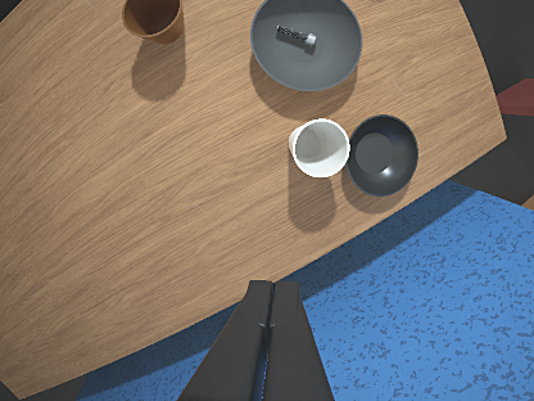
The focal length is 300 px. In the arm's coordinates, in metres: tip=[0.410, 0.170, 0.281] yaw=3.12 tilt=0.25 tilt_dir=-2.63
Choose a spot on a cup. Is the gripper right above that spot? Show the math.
Cup: pixel (320, 148)
Spot straight below the gripper: (247, 162)
Error right in the picture: about 0.109 m
Error up in the picture: about 0.020 m
Picture right, in the arm's axes = (cos(yaw), sin(yaw)) = (cos(3.12), sin(3.12)) = (-1.000, 0.022)
Picture up, in the arm's axes = (-sin(yaw), cos(yaw)) = (-0.022, -1.000)
Move = error right * picture right + error up * picture up = 0.109 * (-1.000, 0.022) + 0.020 * (-0.022, -1.000) = (-0.109, -0.018) m
Target = tip + move = (0.410, 0.170) + (-0.109, -0.018) = (0.301, 0.152) m
Distance to move = sqrt((-0.109)^2 + (-0.018)^2) = 0.110 m
Lined up (within 0.02 m)? 0.110 >= 0.02, so no
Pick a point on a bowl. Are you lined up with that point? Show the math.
Bowl: pixel (381, 156)
Spot straight below the gripper: (247, 162)
Error right in the picture: about 0.218 m
Error up in the picture: about 0.009 m
Picture right, in the arm's axes = (cos(yaw), sin(yaw)) = (cos(3.12), sin(3.12)) = (-1.000, 0.022)
Picture up, in the arm's axes = (-sin(yaw), cos(yaw)) = (-0.022, -1.000)
Move = error right * picture right + error up * picture up = 0.218 * (-1.000, 0.022) + 0.009 * (-0.022, -1.000) = (-0.218, -0.004) m
Target = tip + move = (0.410, 0.170) + (-0.218, -0.004) = (0.192, 0.166) m
Distance to move = sqrt((-0.218)^2 + (-0.004)^2) = 0.218 m
Lined up (within 0.02 m)? 0.218 >= 0.02, so no
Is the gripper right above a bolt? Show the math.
Bolt: pixel (298, 35)
Spot straight below the gripper: (247, 162)
Error right in the picture: about 0.071 m
Error up in the picture: about 0.191 m
Picture right, in the arm's axes = (cos(yaw), sin(yaw)) = (cos(3.12), sin(3.12)) = (-1.000, 0.022)
Picture up, in the arm's axes = (-sin(yaw), cos(yaw)) = (-0.022, -1.000)
Move = error right * picture right + error up * picture up = 0.071 * (-1.000, 0.022) + 0.191 * (-0.022, -1.000) = (-0.075, -0.189) m
Target = tip + move = (0.410, 0.170) + (-0.075, -0.189) = (0.335, -0.019) m
Distance to move = sqrt((-0.075)^2 + (-0.189)^2) = 0.203 m
Lined up (within 0.02 m)? 0.203 >= 0.02, so no
